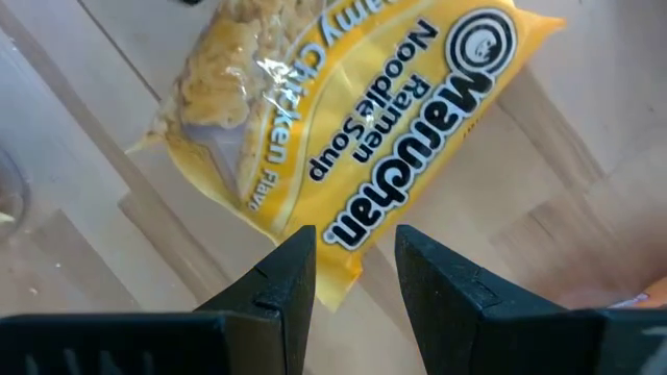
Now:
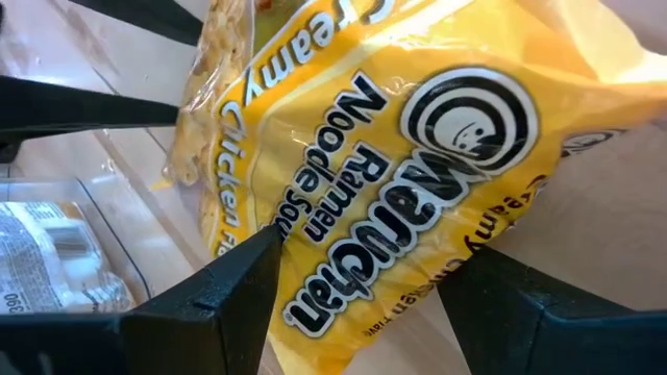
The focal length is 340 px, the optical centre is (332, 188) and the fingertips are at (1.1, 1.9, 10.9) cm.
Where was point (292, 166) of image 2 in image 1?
[354, 96]
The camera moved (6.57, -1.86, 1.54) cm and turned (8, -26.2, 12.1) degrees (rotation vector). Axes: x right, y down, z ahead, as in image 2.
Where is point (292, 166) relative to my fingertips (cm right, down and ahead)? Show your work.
In image 1: (354, 96)
Lens distortion: small
Without the rotation = (354, 96) rotated by (-8, 26.2, -12.1) degrees = (505, 117)
Parallax in x = 505 - 292 = 213 px
Pixels from centre = 505 - 332 = 173 px
Depth = (focal length · move right - pixels from centre · move ahead) / parallax = (340 · 6.57 - 173 · 1.54) / 213 = (2233.8 - 266.42) / 213 = 1967.38 / 213 = 9.2 cm
Right of the camera = (x - centre x) · depth / focal length = (292 - 332) · 9.2 / 340 = -1.1 cm
Down from the camera = (y - centre y) · depth / focal length = (166 - 188) · 9.2 / 340 = -0.6 cm
From the fingertips = (right, down, depth) - fingertips = (-1.1, -0.6, 9.2) - (1.1, 1.9, 10.9) = (-2.2, -2.5, -1.7) cm
Between the fingers? no
